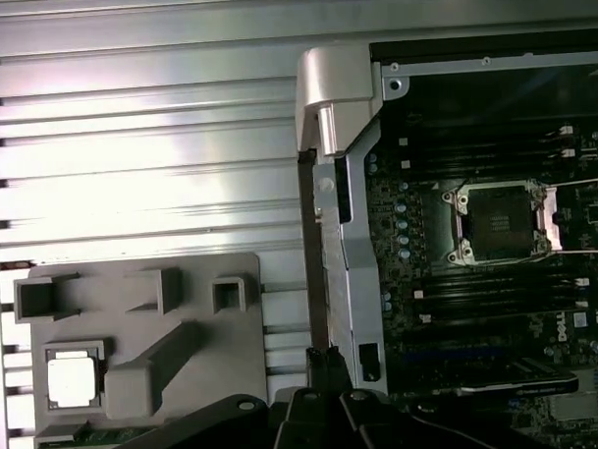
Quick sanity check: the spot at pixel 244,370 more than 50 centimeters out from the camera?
no
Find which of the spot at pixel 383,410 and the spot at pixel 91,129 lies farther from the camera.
the spot at pixel 91,129
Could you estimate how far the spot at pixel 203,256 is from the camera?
36.6 centimeters
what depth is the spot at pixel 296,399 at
11.1 centimeters
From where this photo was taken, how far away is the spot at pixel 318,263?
35.2 centimeters
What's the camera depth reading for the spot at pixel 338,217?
22.1 centimeters
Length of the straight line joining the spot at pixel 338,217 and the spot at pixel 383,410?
12.7 centimeters
